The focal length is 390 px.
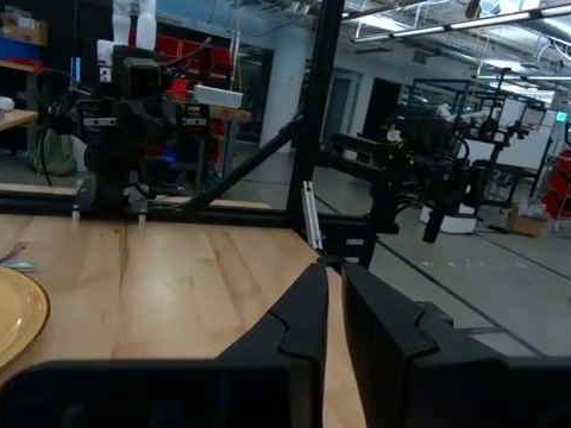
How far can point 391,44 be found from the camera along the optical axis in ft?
18.66

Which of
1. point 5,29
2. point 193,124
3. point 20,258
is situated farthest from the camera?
point 5,29

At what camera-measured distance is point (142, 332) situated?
1.321 ft

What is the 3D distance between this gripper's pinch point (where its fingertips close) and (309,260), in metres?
0.57

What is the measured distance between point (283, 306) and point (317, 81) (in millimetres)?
726

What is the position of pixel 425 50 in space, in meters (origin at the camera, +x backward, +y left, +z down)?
(-5.658, -2.092, -2.445)

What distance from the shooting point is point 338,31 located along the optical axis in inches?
28.70

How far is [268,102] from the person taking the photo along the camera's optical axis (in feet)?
18.11

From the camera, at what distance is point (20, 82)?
391.8 cm

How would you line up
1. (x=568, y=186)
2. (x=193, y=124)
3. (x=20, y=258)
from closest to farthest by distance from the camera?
(x=20, y=258) < (x=193, y=124) < (x=568, y=186)

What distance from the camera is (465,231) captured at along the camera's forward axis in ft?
15.12

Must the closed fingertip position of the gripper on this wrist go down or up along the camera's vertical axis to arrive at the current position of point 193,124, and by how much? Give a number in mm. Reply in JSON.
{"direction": "up", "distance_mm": 156}

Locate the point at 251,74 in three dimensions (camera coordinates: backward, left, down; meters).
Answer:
(-5.395, 0.465, -1.945)

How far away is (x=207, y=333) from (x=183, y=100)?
36.0cm

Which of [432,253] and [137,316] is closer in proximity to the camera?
[137,316]

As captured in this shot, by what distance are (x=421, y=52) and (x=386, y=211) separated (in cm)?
570.1

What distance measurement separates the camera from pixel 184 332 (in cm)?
41.8

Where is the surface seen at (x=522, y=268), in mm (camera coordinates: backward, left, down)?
(-3598, -2299, 524)

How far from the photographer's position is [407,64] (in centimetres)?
575.0

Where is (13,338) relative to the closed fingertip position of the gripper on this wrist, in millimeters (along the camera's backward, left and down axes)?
(-221, 243, 84)

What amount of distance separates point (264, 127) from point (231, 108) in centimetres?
293.8

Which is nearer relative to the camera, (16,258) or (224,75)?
(16,258)

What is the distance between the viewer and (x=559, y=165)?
5.05m

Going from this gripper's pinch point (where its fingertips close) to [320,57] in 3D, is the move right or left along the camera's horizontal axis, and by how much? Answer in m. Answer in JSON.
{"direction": "right", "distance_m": 0.053}

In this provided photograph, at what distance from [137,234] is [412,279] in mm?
2632

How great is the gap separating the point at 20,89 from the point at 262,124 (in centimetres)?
285.5
